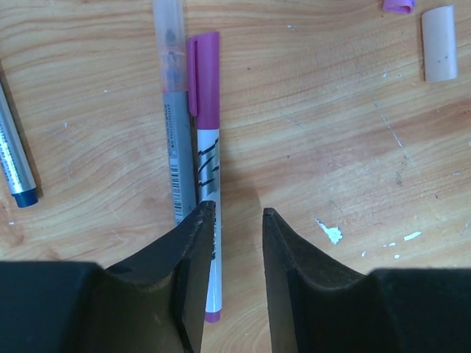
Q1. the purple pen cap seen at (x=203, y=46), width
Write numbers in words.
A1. fourteen millimetres

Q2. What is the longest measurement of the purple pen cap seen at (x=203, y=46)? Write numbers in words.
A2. thirty-nine millimetres

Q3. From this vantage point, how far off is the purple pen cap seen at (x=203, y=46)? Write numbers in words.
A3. one hundred thirty-four millimetres

